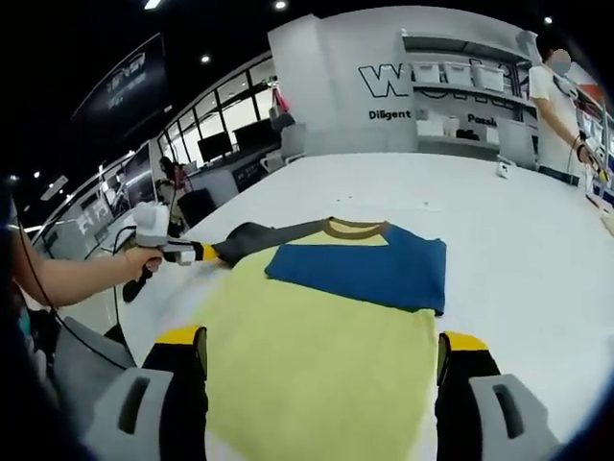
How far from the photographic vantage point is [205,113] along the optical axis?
11.403 ft

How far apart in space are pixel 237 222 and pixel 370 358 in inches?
19.98

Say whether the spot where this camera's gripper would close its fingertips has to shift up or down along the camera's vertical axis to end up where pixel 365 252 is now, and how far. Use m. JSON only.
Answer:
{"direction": "up", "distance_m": 0.036}

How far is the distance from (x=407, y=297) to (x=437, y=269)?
68 mm

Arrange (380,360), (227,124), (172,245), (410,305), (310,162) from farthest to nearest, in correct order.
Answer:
(227,124) → (310,162) → (172,245) → (410,305) → (380,360)

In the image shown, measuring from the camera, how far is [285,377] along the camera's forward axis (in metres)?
0.185

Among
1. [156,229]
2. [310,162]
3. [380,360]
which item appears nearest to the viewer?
[380,360]

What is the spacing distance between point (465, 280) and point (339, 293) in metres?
0.191

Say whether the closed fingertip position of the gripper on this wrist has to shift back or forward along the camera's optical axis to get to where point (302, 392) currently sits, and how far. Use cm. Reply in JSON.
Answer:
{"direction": "forward", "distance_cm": 4.1}

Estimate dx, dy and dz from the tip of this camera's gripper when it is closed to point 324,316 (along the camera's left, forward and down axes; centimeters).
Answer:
(0.4, 12.1, 4.3)

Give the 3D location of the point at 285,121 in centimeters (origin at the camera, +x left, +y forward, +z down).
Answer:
(43.6, 225.6, -153.5)

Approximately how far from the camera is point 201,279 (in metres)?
0.365

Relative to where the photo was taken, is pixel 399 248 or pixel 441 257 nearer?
pixel 441 257

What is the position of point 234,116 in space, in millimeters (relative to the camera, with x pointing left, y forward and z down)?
(1737, 3317, -2544)

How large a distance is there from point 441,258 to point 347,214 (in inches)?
9.51

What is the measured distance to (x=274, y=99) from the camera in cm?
211.3

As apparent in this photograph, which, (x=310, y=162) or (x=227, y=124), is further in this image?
(x=227, y=124)

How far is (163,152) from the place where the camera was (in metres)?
4.597

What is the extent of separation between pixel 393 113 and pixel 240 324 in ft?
8.738

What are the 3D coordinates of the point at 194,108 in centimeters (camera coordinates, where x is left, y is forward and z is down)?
(303.8, 341.9, -322.5)

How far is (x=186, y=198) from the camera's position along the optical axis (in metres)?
2.258

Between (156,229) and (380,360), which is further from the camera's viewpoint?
(156,229)

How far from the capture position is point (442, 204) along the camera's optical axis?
0.420 meters

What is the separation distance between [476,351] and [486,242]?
1.079 feet

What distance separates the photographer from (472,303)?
0.669 ft

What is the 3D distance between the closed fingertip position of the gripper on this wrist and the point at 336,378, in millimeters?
103

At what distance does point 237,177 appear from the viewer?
2058 mm
